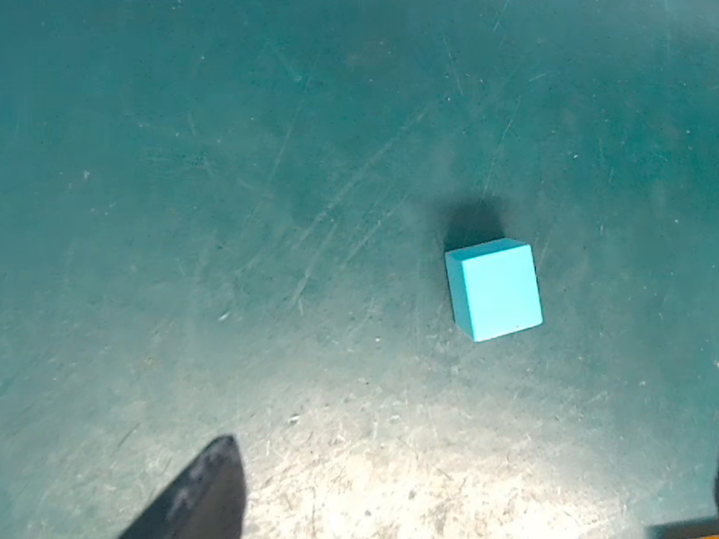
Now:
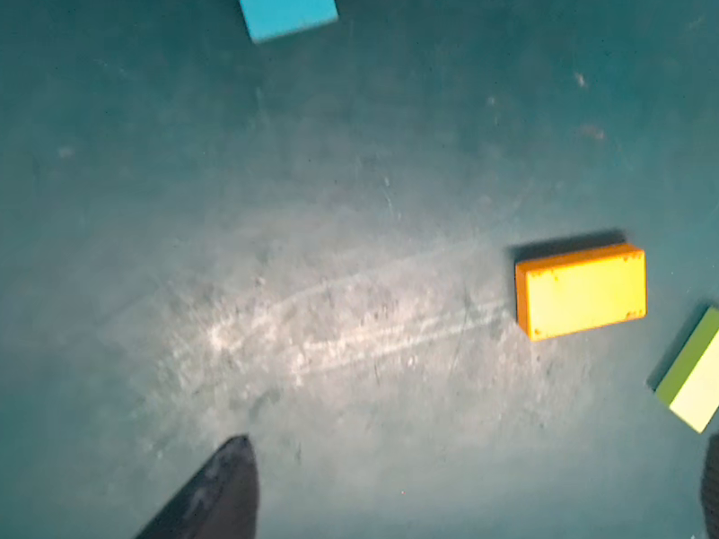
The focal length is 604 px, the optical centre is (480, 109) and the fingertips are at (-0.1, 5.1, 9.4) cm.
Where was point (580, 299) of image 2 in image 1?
out of view
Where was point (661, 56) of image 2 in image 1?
out of view
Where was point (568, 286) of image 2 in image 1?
out of view
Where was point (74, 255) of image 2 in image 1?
[284, 518]
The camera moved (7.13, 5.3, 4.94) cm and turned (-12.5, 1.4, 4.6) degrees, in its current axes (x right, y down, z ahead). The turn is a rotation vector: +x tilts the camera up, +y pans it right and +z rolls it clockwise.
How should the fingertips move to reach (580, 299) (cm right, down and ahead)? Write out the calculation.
Same point in image 1: out of view, so can't triangulate
Depth ≈ 26.4 cm
Right of the camera ≈ 4.4 cm
Down from the camera ≈ 7.7 cm
From the fingertips = (right, down, depth) - fingertips = (4.4, 7.7, 26.4) - (-0.1, 5.1, 9.4) = (4.5, 2.6, 17.0) cm
Between the fingers? no
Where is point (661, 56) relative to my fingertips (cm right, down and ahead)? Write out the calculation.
Same point in image 1: out of view, so can't triangulate
Depth ≈ 28.1 cm
Right of the camera ≈ 8.4 cm
Down from the camera ≈ -2.3 cm
From the fingertips = (right, down, depth) - fingertips = (8.4, -2.3, 28.1) - (-0.1, 5.1, 9.4) = (8.5, -7.4, 18.7) cm
Between the fingers? no
